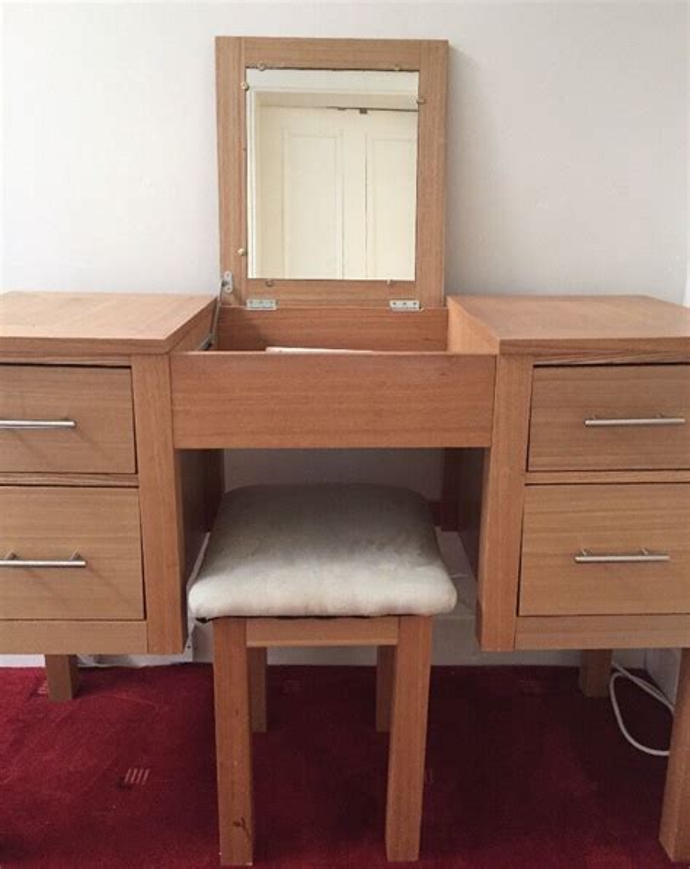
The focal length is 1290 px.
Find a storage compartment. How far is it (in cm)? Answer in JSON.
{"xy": [334, 382], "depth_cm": 180.0}
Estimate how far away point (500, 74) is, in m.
2.207
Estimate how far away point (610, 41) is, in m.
2.202
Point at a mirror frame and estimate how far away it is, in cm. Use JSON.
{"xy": [425, 165], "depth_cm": 218.1}
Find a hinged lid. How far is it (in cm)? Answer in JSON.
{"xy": [332, 171], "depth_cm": 217.5}
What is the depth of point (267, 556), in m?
1.903
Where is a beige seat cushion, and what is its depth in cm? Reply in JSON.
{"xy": [323, 555], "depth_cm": 190.6}
